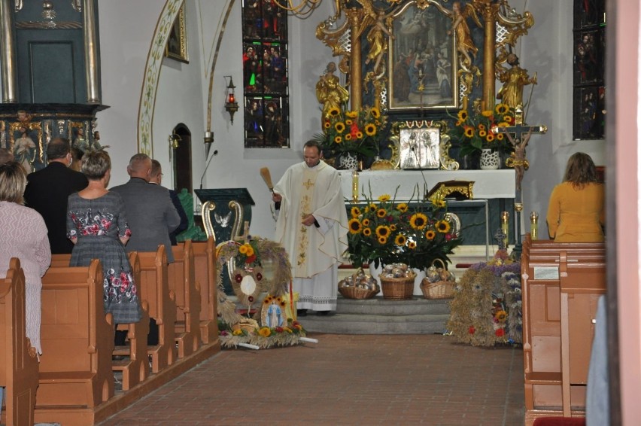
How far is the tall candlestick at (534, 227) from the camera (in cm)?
1161.7
